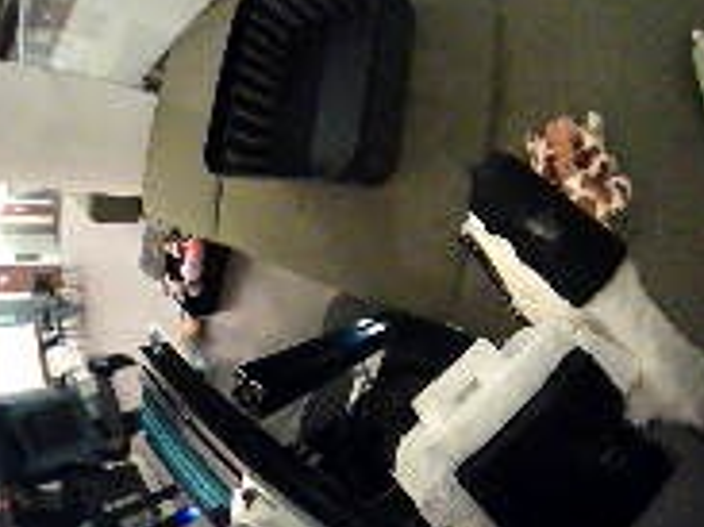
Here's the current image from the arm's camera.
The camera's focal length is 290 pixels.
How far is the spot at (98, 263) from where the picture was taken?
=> 330.0 cm
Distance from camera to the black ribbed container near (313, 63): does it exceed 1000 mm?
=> no
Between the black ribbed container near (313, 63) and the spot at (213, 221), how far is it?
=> 44.5 cm
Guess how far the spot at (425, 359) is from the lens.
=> 53.8 cm
